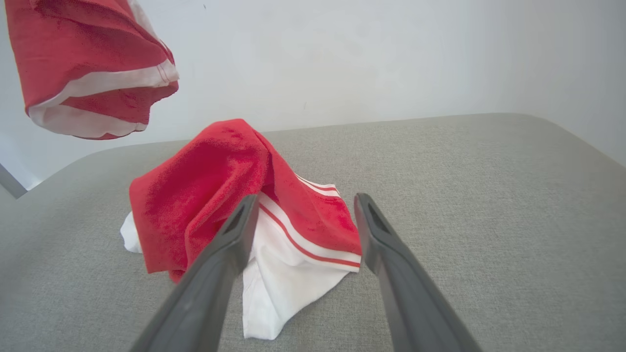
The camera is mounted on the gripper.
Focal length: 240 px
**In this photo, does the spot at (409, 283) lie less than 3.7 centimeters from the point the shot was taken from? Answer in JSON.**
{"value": false}

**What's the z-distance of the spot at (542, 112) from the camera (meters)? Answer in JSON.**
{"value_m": 0.542}

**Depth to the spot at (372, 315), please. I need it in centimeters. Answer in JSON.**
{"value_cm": 19.2}

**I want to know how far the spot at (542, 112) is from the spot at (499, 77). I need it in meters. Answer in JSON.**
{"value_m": 0.144}

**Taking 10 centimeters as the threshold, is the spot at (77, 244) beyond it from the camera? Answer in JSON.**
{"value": true}

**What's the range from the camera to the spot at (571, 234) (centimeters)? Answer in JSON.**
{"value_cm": 21.3}

